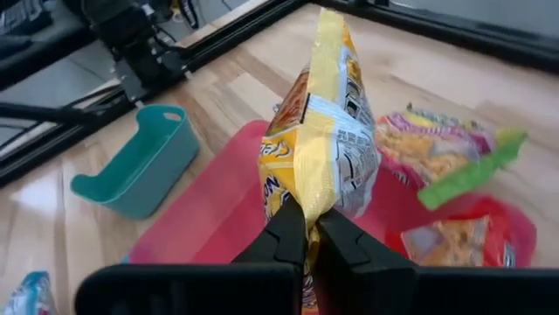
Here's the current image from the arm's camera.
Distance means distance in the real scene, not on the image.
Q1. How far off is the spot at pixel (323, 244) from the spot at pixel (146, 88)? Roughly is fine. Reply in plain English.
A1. Looks like 54 centimeters.

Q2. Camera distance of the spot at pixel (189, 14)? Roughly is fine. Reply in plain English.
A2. It's roughly 139 centimeters from the lens.

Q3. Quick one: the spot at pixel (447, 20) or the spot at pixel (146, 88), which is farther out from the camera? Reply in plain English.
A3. The spot at pixel (146, 88) is further away.

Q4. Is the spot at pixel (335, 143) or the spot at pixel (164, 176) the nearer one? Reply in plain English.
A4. The spot at pixel (335, 143) is closer to the camera.

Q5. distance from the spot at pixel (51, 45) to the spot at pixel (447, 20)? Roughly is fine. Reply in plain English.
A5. Approximately 98 centimeters.

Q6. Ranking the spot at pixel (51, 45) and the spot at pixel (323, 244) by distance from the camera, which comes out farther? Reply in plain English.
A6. The more distant is the spot at pixel (51, 45).

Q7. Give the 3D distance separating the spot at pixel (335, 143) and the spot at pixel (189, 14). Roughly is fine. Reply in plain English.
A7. I'd say 154 centimeters.

